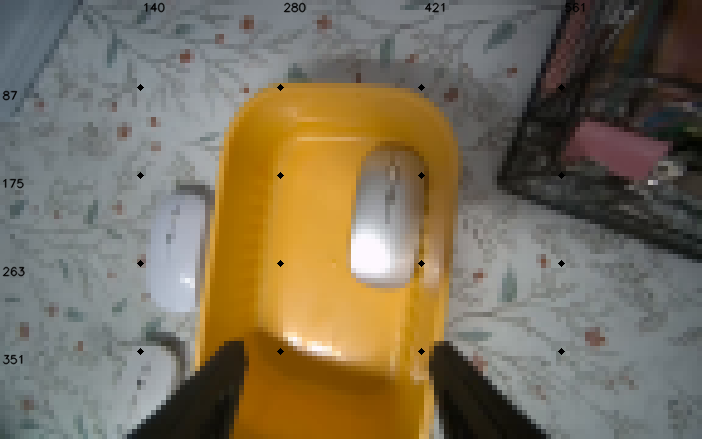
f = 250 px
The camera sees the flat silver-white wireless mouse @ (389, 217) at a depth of 0.192 meters.
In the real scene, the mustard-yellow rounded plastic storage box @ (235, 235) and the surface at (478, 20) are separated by 0.276 meters, point to point.
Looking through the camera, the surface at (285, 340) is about 0.232 meters away.
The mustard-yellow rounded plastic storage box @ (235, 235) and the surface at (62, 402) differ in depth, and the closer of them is the mustard-yellow rounded plastic storage box @ (235, 235).
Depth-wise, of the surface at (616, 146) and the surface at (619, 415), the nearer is the surface at (616, 146).
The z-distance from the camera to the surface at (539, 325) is 0.201 meters.
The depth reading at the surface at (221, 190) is 0.177 meters.
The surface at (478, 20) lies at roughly 0.222 meters from the camera.
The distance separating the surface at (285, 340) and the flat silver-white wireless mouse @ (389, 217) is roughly 0.147 meters.
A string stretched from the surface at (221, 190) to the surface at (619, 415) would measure 0.342 meters.
